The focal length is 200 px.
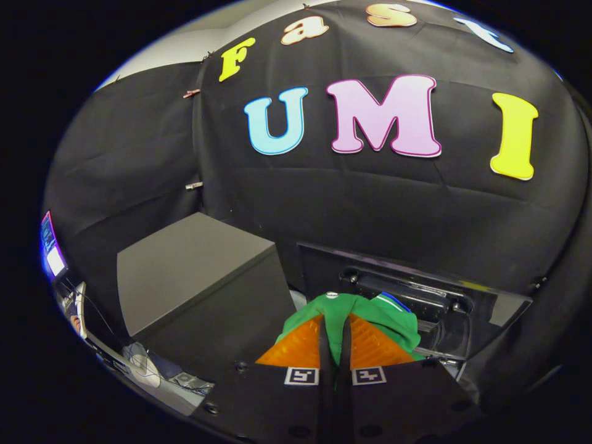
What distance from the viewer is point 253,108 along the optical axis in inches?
30.75

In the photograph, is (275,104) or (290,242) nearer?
(275,104)

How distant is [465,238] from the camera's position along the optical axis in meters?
0.49

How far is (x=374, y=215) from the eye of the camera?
0.67 meters

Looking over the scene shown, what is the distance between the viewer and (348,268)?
0.30 metres

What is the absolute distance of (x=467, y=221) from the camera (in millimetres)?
466

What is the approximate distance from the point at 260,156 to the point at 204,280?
73.3 cm

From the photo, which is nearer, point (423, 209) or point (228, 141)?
point (423, 209)

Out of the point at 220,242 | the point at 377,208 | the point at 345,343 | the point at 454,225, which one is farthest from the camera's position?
the point at 377,208

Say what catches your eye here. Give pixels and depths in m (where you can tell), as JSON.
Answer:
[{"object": "green garment", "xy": [391, 317]}, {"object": "dark grey box", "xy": [197, 277], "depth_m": 0.302}, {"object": "washing machine", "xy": [462, 308]}]

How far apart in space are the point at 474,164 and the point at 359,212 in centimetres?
44.6

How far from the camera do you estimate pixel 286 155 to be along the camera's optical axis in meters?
0.79

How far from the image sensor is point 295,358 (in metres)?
0.08

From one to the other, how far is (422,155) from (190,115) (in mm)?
1342

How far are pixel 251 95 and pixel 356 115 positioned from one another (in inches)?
21.51

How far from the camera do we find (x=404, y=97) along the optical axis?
1.405ft

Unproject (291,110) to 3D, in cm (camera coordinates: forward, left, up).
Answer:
(68.0, 4.4, 50.0)

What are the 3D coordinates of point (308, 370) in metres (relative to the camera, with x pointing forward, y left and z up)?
(0.063, 0.000, -0.071)
